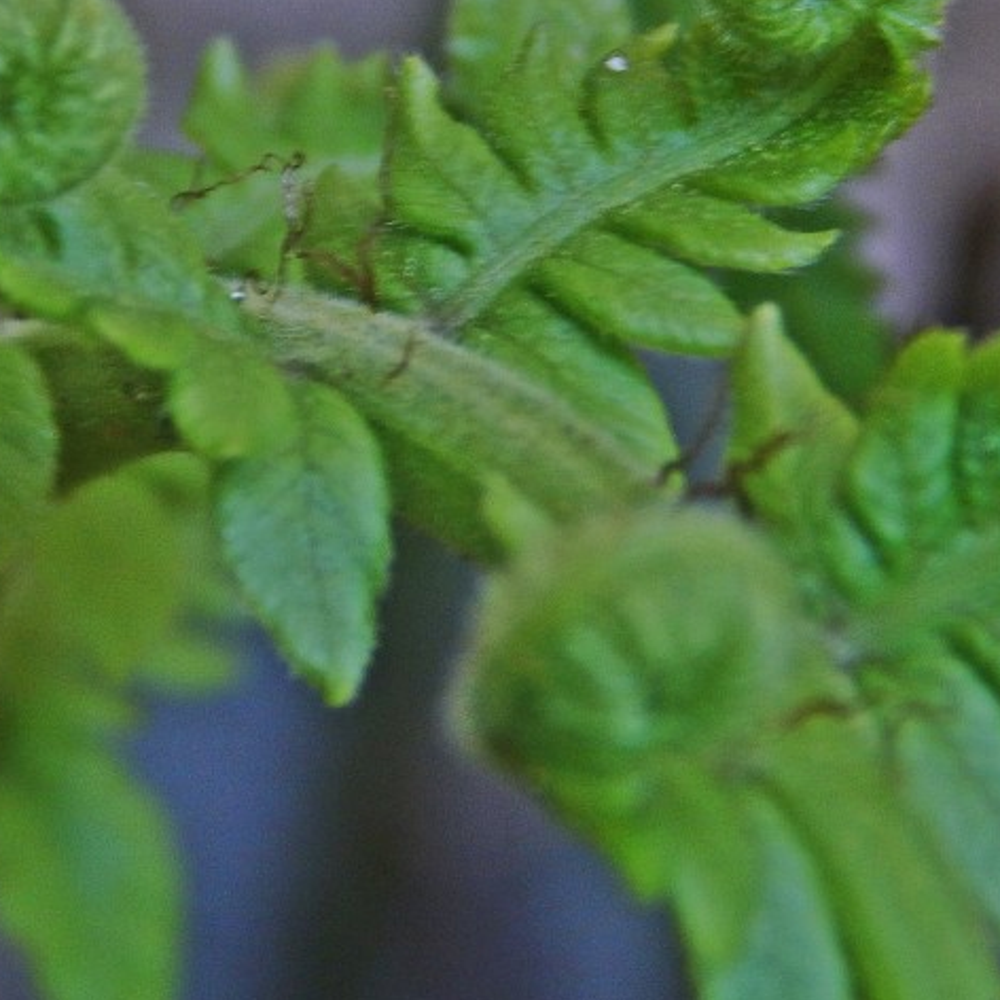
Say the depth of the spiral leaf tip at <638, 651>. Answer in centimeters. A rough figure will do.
Approximately 11 centimeters.

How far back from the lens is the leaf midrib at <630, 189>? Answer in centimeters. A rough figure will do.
Approximately 13 centimeters.

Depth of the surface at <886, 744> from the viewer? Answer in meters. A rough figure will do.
Approximately 0.13 meters.

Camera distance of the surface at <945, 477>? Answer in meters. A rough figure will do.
Approximately 0.13 meters.

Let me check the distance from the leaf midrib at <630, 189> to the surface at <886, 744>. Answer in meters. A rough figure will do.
Approximately 0.02 meters.

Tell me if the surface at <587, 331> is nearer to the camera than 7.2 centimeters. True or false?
False.

